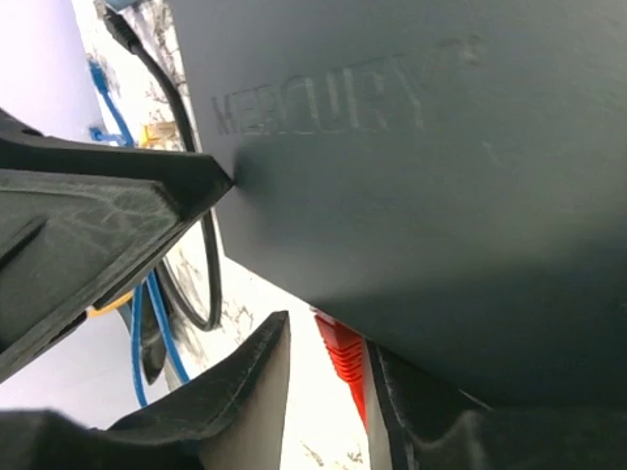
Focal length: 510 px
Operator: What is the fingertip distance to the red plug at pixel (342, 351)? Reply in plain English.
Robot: Around 1.0 centimetres to the red plug at pixel (342, 351).
